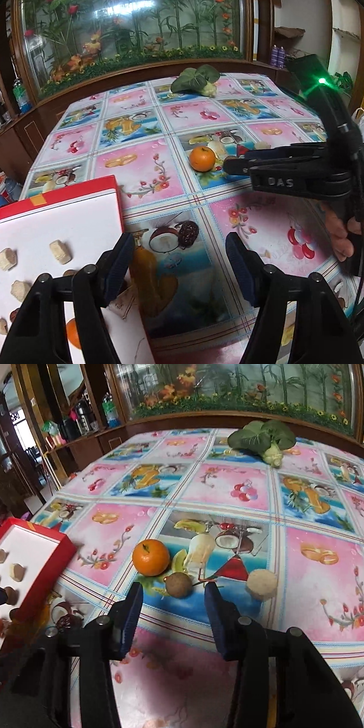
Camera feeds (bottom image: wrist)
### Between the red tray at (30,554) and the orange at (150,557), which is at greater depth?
red tray

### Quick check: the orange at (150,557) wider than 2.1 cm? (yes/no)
Yes.

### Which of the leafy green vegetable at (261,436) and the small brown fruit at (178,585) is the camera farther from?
leafy green vegetable

